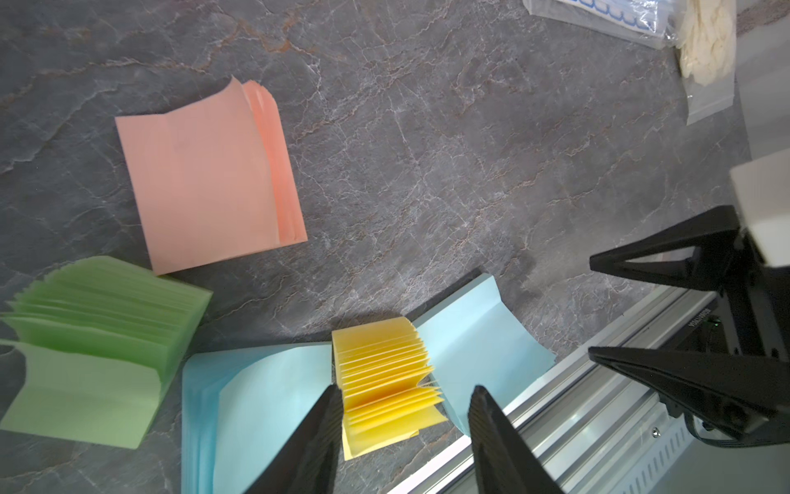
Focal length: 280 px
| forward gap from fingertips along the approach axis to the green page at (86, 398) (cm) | 2.0 |
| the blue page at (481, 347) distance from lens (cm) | 20.0 |
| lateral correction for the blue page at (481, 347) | right |
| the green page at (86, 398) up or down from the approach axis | down |
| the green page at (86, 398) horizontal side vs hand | left |
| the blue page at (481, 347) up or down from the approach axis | down |
